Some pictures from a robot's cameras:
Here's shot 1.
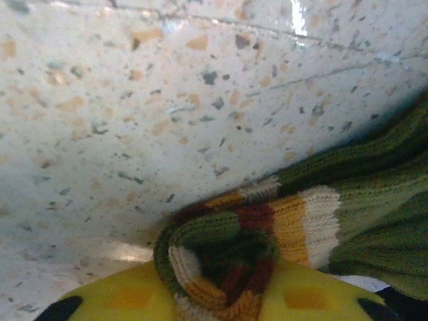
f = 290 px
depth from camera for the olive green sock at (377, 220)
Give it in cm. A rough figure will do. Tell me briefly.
Maybe 9 centimeters.
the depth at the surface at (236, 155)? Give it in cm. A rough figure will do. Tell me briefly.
Looks like 7 centimeters.
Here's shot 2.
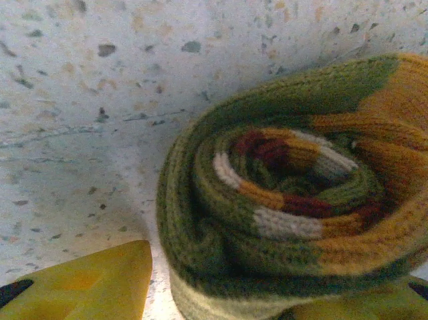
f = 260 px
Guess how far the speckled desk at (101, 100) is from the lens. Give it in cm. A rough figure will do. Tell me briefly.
Roughly 6 centimeters.
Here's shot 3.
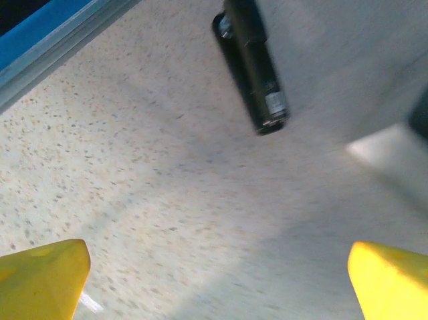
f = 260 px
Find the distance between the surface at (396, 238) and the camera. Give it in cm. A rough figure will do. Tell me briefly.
Roughly 30 centimeters.
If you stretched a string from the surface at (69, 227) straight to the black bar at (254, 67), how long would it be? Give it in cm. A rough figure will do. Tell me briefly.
Roughly 24 centimeters.
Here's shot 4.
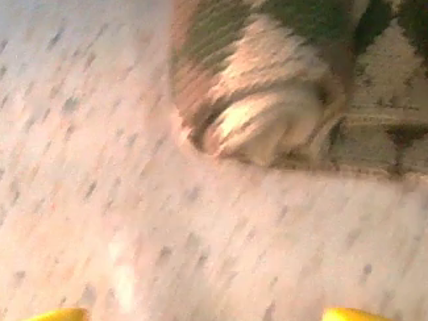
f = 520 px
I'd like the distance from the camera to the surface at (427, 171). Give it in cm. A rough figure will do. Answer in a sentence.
It's roughly 10 centimeters from the lens.
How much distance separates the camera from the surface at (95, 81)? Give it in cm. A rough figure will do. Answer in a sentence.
Its depth is about 13 centimeters.
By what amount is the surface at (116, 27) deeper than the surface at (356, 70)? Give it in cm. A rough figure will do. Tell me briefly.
Roughly 3 centimeters farther from the camera.
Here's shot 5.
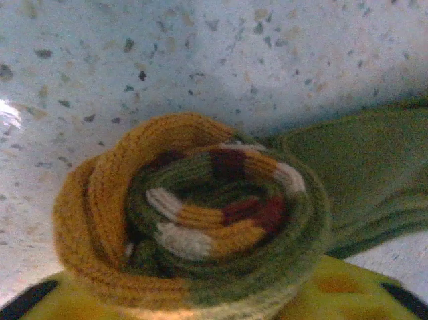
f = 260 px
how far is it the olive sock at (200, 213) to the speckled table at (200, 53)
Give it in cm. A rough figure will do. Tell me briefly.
approx 4 centimeters
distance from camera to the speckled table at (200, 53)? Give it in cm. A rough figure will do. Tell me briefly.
Estimated at 6 centimeters.
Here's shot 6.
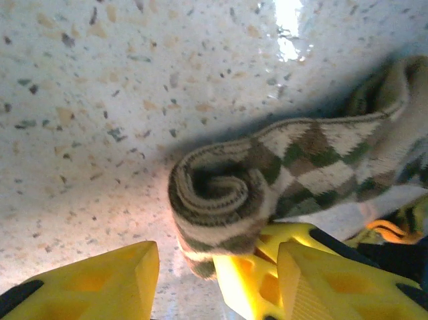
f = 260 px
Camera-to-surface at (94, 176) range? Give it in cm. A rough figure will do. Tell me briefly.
Looks like 8 centimeters.
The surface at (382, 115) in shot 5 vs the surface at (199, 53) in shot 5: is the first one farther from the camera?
Yes
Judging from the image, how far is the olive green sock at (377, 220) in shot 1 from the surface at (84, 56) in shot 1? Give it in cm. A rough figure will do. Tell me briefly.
Estimated: 9 centimeters.
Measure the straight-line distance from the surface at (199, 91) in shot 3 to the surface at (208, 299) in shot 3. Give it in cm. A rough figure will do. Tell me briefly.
About 22 centimeters apart.
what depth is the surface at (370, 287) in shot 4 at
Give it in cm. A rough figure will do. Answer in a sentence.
It's 10 centimeters away.
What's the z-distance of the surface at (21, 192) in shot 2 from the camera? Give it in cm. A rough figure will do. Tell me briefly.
Maybe 7 centimeters.
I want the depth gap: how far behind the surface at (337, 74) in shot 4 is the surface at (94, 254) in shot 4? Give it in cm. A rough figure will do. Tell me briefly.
Around 4 centimeters deeper.
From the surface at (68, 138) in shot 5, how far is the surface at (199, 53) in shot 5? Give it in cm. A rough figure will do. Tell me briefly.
4 centimeters or so.
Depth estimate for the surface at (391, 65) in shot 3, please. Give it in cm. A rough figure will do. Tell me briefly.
Estimated at 35 centimeters.
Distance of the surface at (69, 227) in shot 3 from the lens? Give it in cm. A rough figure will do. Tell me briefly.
25 centimeters from the camera.
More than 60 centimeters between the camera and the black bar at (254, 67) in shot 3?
No
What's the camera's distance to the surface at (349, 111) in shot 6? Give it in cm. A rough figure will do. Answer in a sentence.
It's 11 centimeters away.
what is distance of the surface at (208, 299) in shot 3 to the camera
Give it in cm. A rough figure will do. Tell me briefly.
25 centimeters.
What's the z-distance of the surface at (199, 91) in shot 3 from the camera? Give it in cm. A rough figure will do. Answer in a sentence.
It's roughly 30 centimeters from the lens.
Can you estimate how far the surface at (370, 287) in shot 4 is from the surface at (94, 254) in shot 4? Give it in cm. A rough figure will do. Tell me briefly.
6 centimeters or so.
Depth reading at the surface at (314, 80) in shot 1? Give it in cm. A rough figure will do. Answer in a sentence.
That's 6 centimeters.
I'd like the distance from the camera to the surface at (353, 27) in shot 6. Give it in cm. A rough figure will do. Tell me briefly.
9 centimeters from the camera.
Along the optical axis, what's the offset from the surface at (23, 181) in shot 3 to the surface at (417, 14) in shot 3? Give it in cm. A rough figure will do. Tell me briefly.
Just about 13 centimeters.
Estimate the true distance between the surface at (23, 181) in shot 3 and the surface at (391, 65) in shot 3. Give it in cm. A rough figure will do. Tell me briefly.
About 46 centimeters.
